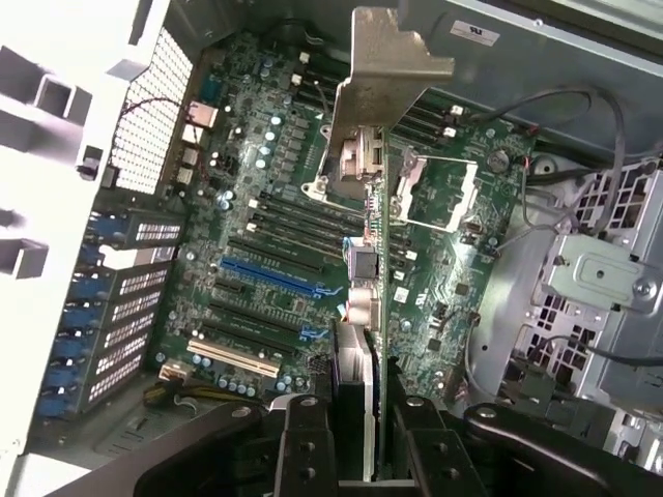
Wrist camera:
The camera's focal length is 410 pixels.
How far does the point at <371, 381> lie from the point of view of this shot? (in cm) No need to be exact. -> 12 cm
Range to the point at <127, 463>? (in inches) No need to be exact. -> 3 in
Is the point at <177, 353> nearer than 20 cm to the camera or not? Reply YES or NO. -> NO
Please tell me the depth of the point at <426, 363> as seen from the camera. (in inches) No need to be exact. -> 15 in
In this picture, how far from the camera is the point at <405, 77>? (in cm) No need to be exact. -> 10 cm
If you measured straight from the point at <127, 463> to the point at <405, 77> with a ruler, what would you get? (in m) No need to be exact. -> 0.10 m
